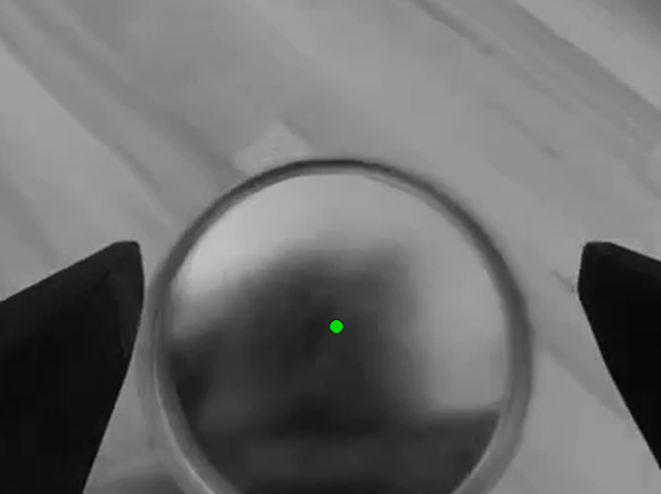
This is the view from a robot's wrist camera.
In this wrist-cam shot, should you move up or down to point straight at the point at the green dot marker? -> down
